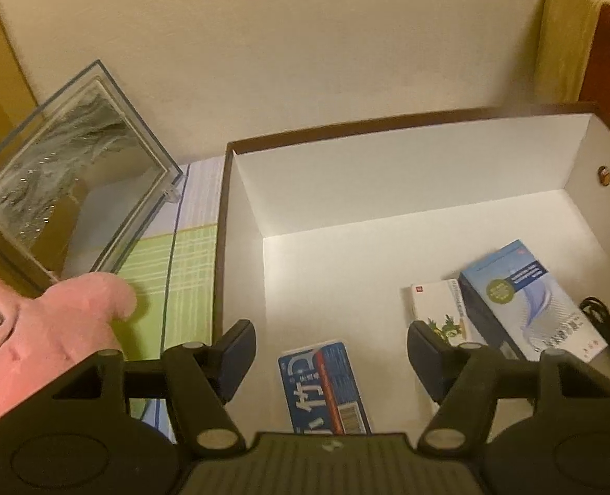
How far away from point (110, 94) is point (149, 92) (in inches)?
2.04

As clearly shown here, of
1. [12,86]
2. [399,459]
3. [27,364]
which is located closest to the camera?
[399,459]

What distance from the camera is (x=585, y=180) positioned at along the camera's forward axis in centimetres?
31.7

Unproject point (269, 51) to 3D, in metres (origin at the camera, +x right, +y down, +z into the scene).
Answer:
(-0.042, -0.213, 0.386)

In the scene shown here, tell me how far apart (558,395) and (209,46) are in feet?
1.386

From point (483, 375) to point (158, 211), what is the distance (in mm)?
409

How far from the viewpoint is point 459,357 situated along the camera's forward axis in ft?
0.327

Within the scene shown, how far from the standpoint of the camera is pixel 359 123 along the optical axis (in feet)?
0.951

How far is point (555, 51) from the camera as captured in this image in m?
0.337

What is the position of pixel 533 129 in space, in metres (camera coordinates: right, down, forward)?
(0.202, -0.105, 0.293)

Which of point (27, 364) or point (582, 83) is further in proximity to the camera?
point (582, 83)

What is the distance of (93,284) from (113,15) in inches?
10.82

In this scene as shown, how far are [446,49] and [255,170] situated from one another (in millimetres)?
289

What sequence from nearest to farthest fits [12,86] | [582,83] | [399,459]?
[399,459] < [582,83] < [12,86]

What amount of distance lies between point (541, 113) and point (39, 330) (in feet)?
1.371

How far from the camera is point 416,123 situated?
0.287 metres

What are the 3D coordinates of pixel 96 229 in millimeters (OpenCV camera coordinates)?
(-209, -17, 350)

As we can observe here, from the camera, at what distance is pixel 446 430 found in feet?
0.204

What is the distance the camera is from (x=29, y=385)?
0.172 m

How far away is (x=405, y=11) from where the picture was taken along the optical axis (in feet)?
1.198

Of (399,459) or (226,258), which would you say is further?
(226,258)

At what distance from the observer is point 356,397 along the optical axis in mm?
242

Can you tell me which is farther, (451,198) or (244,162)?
(451,198)
